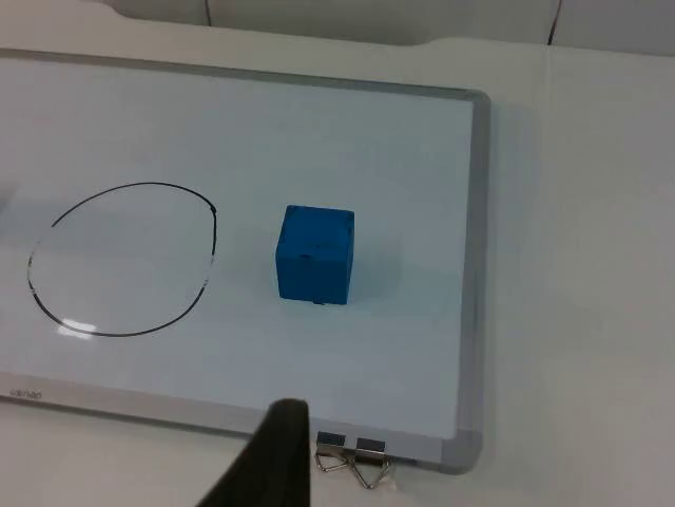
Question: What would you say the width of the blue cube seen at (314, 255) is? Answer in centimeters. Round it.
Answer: Just about 5cm.

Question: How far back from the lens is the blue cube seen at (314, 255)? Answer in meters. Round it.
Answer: It's roughly 0.43m from the lens.

